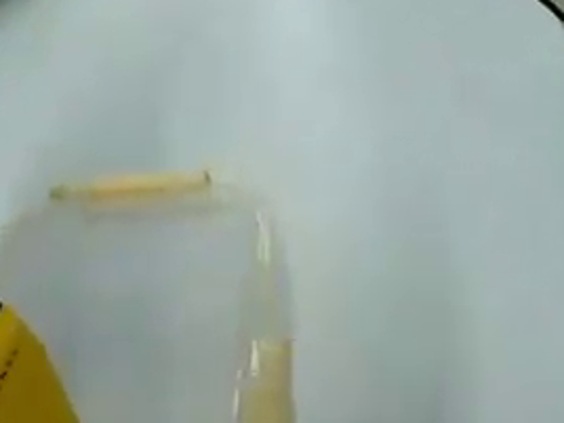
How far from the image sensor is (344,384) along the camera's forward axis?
179 mm

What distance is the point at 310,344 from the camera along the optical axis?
0.621 feet

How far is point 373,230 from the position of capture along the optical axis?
21.4 centimetres

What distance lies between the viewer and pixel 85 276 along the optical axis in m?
0.215

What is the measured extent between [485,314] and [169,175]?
178 millimetres

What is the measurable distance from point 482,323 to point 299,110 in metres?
0.150

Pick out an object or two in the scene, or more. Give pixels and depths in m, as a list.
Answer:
- yellow latch (129,190): 0.240 m
- white counter (421,125): 0.244 m

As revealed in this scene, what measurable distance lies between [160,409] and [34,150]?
0.197 m

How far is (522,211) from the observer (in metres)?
0.212

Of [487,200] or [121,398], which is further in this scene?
[487,200]

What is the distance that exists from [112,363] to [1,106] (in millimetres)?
243

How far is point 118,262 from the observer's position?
0.218 m

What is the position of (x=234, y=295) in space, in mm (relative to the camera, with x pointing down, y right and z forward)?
(39, -22, 203)

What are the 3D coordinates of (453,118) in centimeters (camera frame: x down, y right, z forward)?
(-5.5, 10.2, 24.4)

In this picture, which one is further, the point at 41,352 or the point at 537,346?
the point at 537,346

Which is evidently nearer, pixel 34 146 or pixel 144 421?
pixel 144 421

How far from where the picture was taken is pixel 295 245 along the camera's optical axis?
21.4 centimetres

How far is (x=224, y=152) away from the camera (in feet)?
0.808
